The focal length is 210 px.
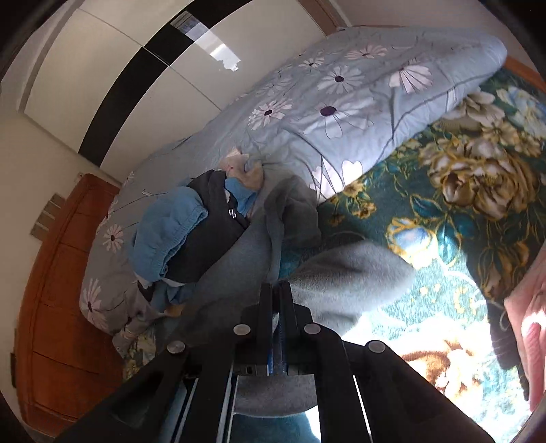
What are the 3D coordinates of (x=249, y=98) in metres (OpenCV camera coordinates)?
(-0.111, -0.679, 0.900)

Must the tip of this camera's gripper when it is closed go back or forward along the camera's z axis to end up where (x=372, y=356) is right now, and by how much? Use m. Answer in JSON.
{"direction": "back", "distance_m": 0.072}

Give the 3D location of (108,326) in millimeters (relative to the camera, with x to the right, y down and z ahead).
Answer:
(-682, 394, 604)

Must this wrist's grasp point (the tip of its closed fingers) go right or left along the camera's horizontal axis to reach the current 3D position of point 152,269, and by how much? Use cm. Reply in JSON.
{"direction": "left", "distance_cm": 22.8}

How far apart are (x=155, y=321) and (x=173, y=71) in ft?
5.04

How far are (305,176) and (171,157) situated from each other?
1.09 meters

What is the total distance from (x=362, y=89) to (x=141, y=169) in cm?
128.1

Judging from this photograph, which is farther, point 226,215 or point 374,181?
point 226,215

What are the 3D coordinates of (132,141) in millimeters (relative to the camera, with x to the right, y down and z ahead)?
(-1125, -731, 1298)

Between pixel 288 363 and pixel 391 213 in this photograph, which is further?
pixel 391 213

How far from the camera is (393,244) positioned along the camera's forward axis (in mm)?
265

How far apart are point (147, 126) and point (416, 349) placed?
1842 mm

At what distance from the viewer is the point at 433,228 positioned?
22.9 centimetres

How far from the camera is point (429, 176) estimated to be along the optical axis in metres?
0.26

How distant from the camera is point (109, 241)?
76.9 cm

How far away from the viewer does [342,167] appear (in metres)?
0.34

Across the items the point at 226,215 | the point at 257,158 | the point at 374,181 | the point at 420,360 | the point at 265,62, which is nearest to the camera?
the point at 420,360

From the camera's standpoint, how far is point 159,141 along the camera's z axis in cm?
138.0

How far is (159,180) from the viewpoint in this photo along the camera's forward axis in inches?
40.32

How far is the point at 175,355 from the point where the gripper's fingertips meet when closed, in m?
0.08

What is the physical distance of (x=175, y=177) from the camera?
1024 mm

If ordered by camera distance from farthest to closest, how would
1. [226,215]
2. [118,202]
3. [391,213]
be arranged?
[118,202], [226,215], [391,213]

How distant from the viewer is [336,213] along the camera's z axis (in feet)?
1.16

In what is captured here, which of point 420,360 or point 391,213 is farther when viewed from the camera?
point 391,213

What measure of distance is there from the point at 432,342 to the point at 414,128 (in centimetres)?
35.1

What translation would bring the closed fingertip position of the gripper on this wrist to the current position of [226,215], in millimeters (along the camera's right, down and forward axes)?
(-83, -68, 248)

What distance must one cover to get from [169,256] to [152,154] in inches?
46.85
